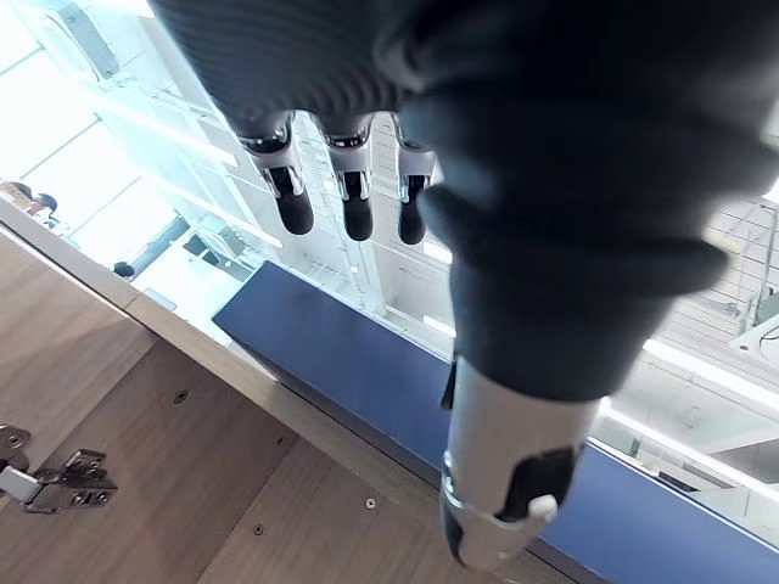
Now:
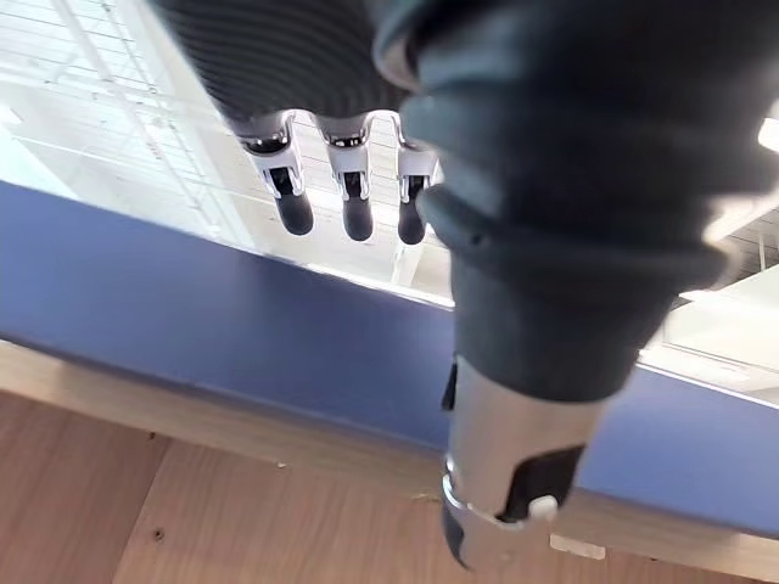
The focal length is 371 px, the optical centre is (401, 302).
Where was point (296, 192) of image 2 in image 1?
on the gripper
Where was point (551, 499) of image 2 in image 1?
on the gripper
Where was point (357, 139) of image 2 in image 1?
on the gripper
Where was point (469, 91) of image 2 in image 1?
on the gripper
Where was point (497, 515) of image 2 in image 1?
on the gripper
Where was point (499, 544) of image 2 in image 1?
on the gripper
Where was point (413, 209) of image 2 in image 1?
on the gripper
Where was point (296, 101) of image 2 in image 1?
on the gripper
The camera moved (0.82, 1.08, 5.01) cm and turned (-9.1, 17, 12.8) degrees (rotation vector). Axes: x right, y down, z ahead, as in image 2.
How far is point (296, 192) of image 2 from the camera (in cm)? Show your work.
In image 1: it moves with the camera, so can't triangulate
Estimated depth ≈ 12.8 cm
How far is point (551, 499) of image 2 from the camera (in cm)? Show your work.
In image 1: it moves with the camera, so can't triangulate
Estimated depth ≈ 7.9 cm
